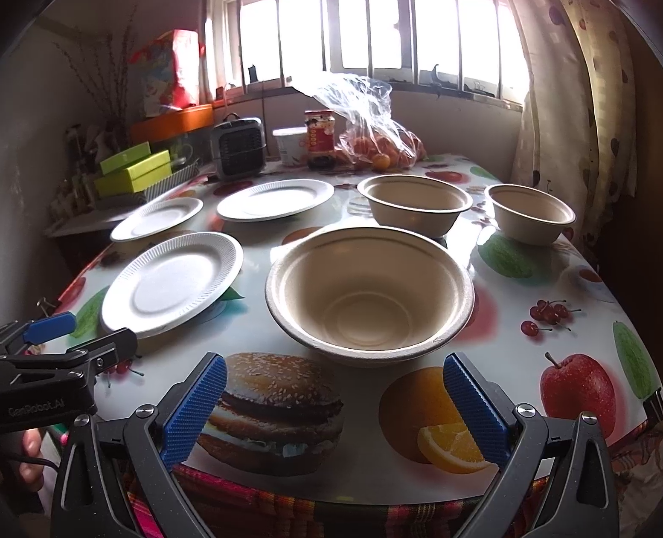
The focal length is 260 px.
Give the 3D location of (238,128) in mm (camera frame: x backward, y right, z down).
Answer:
(-464, -192, -294)

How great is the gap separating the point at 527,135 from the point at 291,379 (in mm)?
856

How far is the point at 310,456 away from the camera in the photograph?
11.1 cm

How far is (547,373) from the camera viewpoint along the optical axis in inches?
5.09

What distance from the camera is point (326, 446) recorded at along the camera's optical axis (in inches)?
4.53

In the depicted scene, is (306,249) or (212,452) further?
(306,249)

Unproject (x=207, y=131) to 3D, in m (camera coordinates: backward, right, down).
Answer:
(-0.745, -0.427, -0.478)

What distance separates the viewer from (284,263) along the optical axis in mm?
177

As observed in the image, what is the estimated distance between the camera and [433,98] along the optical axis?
2.030ft

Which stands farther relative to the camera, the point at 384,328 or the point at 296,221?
the point at 296,221

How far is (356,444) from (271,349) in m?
0.09

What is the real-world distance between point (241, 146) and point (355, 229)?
0.42 m

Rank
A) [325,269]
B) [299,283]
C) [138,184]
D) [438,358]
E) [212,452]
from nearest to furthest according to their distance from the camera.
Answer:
[212,452]
[438,358]
[299,283]
[325,269]
[138,184]

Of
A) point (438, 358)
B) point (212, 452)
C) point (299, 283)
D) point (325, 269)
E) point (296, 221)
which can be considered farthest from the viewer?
point (296, 221)

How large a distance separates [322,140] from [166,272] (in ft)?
1.34

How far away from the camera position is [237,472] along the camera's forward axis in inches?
3.99

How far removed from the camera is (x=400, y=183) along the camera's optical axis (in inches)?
12.70

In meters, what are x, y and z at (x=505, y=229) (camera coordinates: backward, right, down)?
(-0.266, 0.211, -0.049)

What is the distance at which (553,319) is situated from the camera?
0.546 feet

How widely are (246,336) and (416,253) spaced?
0.14 metres

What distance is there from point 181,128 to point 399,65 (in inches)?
28.36

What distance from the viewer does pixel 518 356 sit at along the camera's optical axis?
147 millimetres

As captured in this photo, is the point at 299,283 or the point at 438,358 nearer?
the point at 438,358
